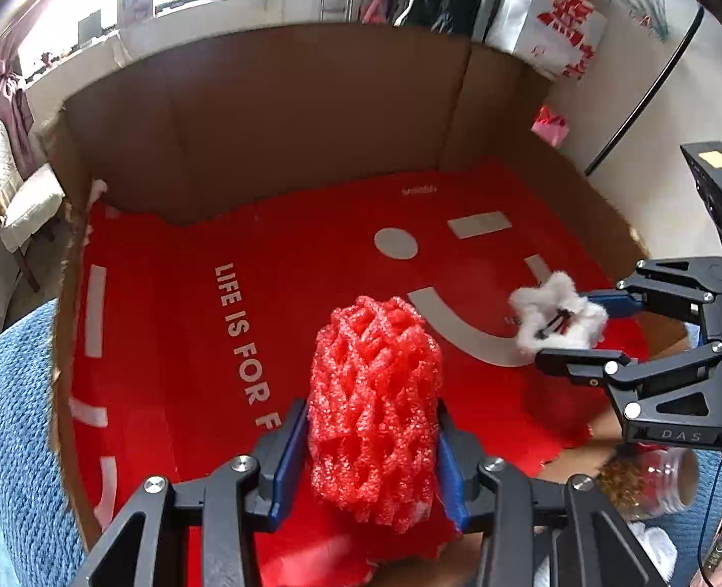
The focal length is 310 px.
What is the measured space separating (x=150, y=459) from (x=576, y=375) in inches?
8.28

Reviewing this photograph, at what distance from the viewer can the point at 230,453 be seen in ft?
0.420

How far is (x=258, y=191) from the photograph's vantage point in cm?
22.2

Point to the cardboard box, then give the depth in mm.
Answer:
(277,123), 181 mm

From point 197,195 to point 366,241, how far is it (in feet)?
0.424

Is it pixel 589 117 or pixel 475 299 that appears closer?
pixel 475 299

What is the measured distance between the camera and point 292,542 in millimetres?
106

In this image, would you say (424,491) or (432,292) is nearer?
(424,491)

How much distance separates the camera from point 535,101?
206mm

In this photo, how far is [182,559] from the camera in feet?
0.147

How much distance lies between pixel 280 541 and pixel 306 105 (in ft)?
0.826

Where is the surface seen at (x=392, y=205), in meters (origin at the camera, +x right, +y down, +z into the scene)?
(0.025, -0.072, 0.243)

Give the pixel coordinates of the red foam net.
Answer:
[373, 417]

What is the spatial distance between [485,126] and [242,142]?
213mm

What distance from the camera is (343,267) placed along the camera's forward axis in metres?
0.201

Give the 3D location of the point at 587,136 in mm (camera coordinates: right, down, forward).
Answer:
(727, -545, 716)

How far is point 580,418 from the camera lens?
15.3 cm

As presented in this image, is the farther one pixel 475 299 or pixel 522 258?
pixel 522 258

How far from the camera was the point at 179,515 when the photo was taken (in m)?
0.055
